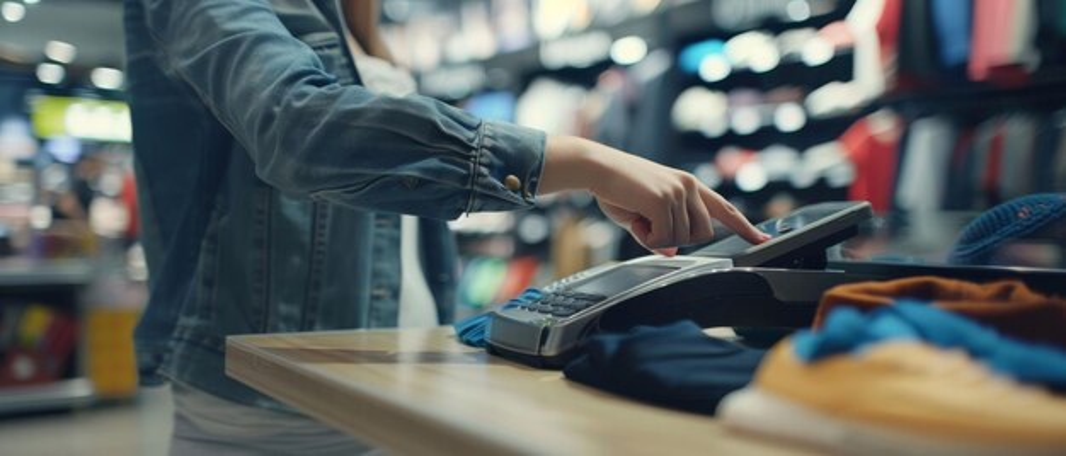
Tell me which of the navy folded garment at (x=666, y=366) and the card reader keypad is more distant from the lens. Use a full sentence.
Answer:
Of the two, the navy folded garment at (x=666, y=366) and the card reader keypad, the farther is the card reader keypad.
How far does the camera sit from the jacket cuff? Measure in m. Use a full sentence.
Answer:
The camera is separated from the jacket cuff by 0.946 meters.
